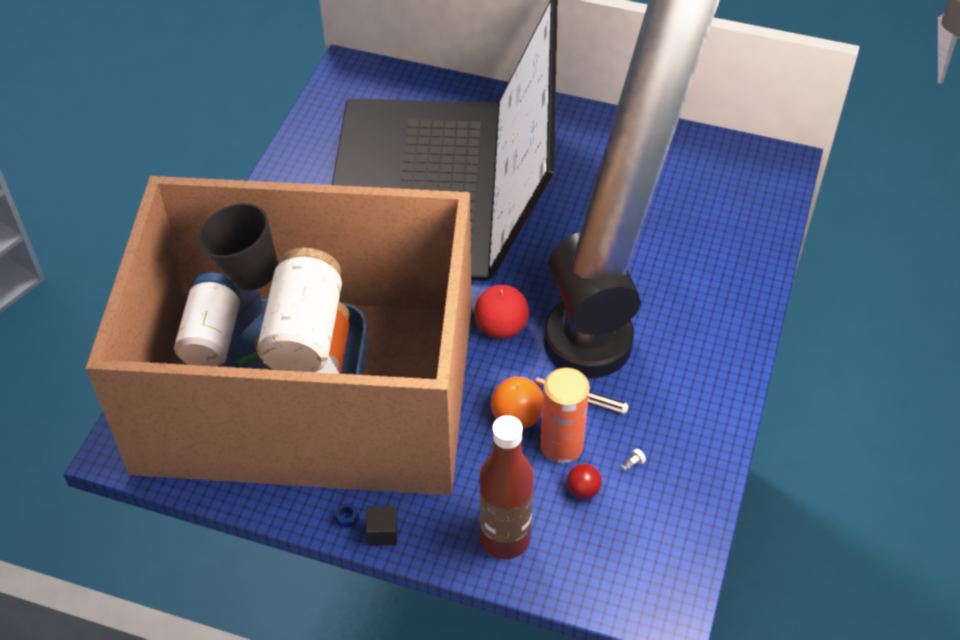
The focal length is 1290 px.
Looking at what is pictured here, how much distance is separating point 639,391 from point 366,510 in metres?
0.394

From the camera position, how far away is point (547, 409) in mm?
1522

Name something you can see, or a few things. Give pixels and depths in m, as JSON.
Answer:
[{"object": "jar", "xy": [208, 321], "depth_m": 1.552}, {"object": "can", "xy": [564, 415], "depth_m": 1.512}]

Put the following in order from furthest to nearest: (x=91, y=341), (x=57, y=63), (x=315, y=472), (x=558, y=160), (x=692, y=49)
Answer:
(x=57, y=63) → (x=91, y=341) → (x=558, y=160) → (x=315, y=472) → (x=692, y=49)

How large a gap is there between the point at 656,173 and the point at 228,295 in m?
0.545

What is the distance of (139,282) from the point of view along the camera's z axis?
1548mm

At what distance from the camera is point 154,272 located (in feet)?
5.263

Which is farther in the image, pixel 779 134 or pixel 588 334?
pixel 779 134

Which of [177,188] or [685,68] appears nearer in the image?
[685,68]

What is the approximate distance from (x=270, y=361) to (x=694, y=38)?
1.958 feet

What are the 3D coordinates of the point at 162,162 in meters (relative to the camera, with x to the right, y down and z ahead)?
(-0.797, -0.395, 3.231)

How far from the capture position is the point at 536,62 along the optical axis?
1.822m

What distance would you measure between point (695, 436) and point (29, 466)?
1.604 metres

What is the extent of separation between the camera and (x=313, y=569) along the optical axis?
2.516 m

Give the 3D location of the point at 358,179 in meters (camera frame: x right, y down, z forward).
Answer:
(-0.179, -0.207, 1.893)

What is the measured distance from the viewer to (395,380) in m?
1.406

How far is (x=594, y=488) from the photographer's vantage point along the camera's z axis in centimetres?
153.8

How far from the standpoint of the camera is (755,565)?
251.6cm
